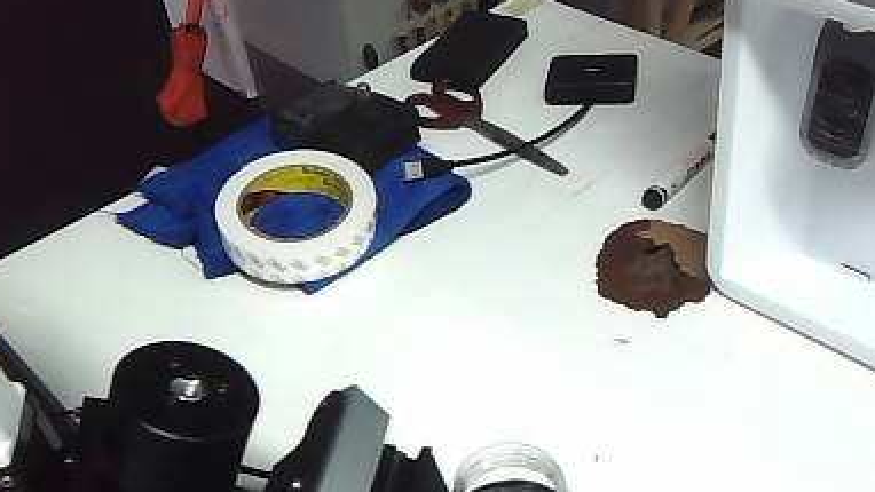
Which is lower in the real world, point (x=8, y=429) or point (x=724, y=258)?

point (x=724, y=258)

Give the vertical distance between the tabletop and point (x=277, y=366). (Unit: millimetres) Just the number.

0

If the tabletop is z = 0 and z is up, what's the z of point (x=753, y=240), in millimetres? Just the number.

38

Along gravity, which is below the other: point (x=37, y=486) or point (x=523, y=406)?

point (x=523, y=406)

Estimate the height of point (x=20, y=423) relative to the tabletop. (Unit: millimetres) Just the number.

141

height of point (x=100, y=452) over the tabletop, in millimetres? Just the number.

133

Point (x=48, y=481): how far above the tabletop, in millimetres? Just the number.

111

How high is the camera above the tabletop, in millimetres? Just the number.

458

